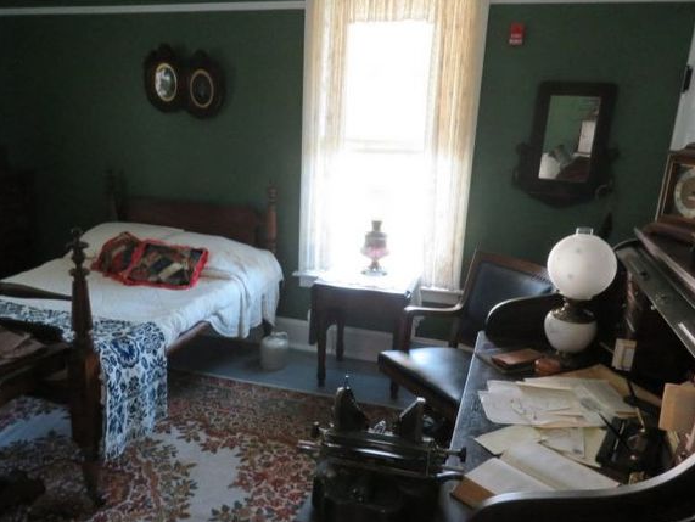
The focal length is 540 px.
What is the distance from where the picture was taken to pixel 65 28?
3919 millimetres

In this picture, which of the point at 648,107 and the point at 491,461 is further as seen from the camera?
the point at 648,107

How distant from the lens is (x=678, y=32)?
298 centimetres

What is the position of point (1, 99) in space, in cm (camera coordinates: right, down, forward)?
(-276, -129, 421)

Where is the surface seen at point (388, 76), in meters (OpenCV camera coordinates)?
(0.25, -1.15, 3.39)

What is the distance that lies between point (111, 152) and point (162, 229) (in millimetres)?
861

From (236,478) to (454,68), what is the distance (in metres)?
2.55

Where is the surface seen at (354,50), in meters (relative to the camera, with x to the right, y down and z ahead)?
(0.04, -1.32, 3.40)

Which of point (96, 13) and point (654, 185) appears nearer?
point (654, 185)

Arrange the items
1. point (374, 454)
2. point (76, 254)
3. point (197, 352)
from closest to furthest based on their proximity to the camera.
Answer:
point (374, 454), point (76, 254), point (197, 352)

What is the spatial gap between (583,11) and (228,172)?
239cm

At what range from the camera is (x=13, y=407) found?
9.34 feet

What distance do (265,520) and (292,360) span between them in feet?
5.16

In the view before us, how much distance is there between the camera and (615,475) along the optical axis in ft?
3.97

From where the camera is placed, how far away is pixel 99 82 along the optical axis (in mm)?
3929

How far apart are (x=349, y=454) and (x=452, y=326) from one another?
226 centimetres

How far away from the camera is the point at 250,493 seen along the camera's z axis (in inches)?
90.3

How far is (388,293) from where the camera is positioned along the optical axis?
309 centimetres

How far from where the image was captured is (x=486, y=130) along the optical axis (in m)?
3.31

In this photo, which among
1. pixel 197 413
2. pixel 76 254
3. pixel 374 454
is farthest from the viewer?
pixel 197 413

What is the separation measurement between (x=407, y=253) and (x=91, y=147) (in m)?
2.53

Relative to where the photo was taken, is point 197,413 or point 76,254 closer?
point 76,254

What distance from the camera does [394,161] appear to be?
350cm
